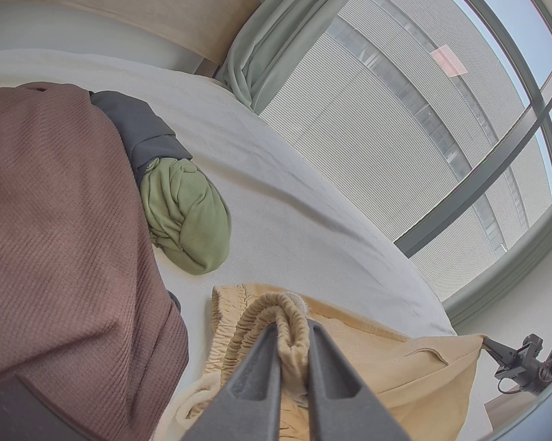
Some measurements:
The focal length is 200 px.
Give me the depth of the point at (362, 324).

Depth: 260 millimeters.

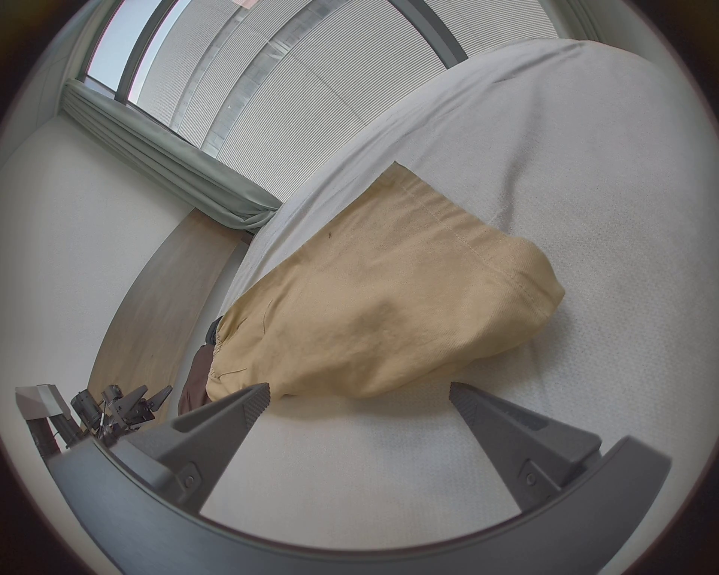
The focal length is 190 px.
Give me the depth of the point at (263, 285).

Depth: 326 millimeters.

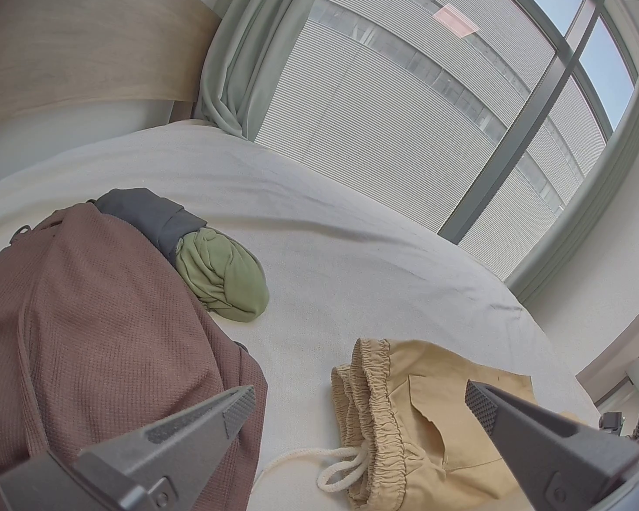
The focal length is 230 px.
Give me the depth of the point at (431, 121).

Depth: 1039 millimeters.

